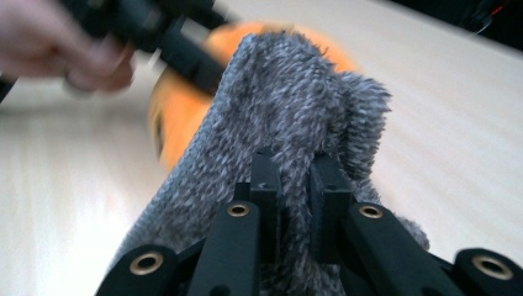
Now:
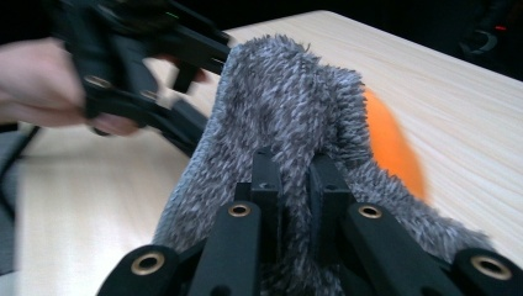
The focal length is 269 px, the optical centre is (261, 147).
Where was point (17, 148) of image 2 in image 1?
out of view
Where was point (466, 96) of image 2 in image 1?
[463, 67]
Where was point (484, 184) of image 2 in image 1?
[476, 150]
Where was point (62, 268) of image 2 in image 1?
[38, 226]
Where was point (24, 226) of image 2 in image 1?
out of view
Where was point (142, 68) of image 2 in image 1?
moved
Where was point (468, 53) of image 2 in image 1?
hidden
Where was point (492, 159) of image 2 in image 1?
[486, 127]
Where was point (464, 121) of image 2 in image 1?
[459, 91]
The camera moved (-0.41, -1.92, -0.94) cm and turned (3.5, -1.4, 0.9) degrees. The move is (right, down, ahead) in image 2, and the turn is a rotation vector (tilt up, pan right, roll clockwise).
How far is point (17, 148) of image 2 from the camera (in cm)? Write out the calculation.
Match in image 1: out of view, so can't triangulate
Depth by eye ≈ 27.5 cm
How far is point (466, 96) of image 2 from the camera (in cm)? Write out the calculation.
Match in image 1: (463, 67)
Lens distortion: small
Without the rotation = (463, 67) rotated by (-3.5, 1.4, -0.9) degrees = (469, 80)
Disparity in y = 80 - 96 = -16 px
Pixels from centre = 80 - 147 = -67 px
Depth = (focal length × move down - pixels from centre × move ahead) / disparity = (269 × (-1.92) - (-67) × (-0.94)) / (-16) = (-516.48 - 62.98) / (-16) = -579.46 / (-16) = 36.2 cm
